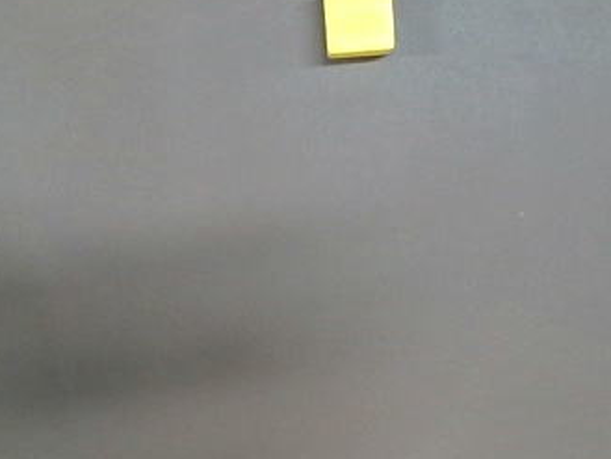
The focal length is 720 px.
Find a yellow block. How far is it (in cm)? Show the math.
Position in the image: (359, 10)
Edge pixels: (326, 22), (393, 16)
Size in the image = sqrt((393 - 326)**2 + (22 - 16)**2) = 67 px
Physical size ~ 4.8 cm
Depth = focal length * physical size / size in the image = 720 * 4.8 / 67 = 51.6 cm
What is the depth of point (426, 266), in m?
0.602
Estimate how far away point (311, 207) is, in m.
0.593
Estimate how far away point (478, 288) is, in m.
0.605
